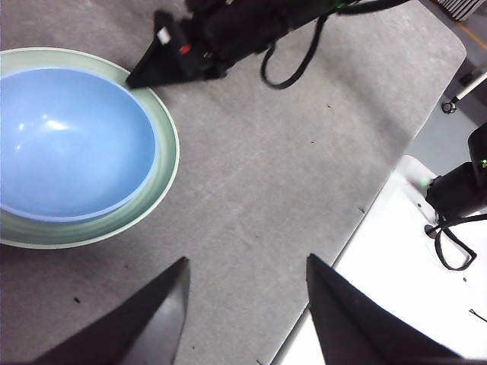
the blue bowl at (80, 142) sideways correction (mm): left: 156
the green plate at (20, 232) horizontal side vs hand: left
the green plate camera distance (mm): 249
